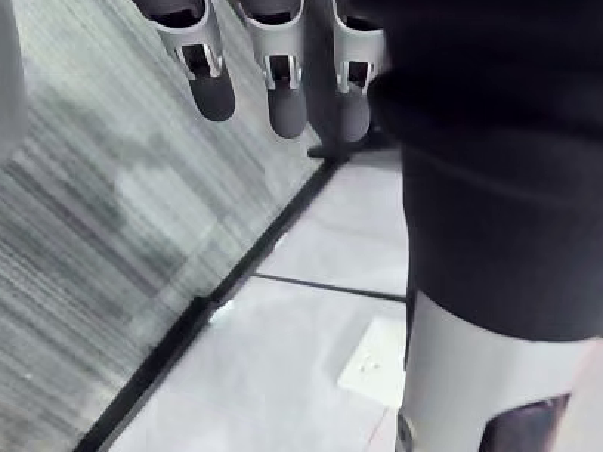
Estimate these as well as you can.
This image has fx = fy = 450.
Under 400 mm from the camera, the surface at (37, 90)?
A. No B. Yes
A.
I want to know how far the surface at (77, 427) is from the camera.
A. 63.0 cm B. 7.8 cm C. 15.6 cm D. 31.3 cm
A.
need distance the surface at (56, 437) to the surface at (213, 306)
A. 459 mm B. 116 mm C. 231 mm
C.
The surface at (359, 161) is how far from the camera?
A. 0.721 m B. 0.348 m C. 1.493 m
A.
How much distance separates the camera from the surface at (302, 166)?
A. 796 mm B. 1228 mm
A.
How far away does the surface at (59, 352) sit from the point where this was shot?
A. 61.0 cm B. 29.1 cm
A.
